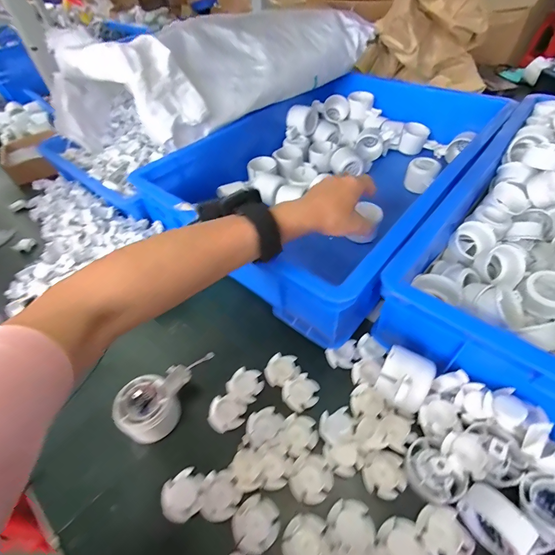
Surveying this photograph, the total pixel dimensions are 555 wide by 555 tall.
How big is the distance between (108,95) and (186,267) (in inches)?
27.83

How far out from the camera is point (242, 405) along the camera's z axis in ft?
1.22

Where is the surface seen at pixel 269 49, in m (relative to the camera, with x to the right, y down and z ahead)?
(-0.015, -0.450, 0.614)

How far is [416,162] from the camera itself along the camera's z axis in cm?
59.8

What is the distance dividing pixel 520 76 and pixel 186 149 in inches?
39.65

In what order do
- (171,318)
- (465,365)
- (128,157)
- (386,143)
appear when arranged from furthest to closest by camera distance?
(386,143) → (128,157) → (171,318) → (465,365)

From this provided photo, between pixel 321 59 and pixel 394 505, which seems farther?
pixel 321 59

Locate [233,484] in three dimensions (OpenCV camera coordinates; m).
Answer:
(-0.044, 0.207, 0.311)

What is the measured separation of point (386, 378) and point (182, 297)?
220 millimetres

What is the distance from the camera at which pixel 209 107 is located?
55.7cm

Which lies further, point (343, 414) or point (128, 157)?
point (128, 157)

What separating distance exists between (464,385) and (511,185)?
12.73 inches

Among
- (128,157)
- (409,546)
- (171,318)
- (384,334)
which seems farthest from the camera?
(128,157)

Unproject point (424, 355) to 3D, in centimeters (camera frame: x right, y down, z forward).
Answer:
(17.4, 9.2, 36.7)

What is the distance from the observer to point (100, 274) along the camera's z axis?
0.23m

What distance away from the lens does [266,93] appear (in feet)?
2.00

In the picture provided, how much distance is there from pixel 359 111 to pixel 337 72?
0.09 m

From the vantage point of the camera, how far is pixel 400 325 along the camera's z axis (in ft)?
1.27

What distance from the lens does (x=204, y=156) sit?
1.886ft

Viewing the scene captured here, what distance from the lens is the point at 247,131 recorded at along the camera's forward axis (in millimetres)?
624

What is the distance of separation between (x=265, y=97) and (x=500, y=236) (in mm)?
482

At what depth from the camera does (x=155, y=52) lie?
502 millimetres

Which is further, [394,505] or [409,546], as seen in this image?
[394,505]
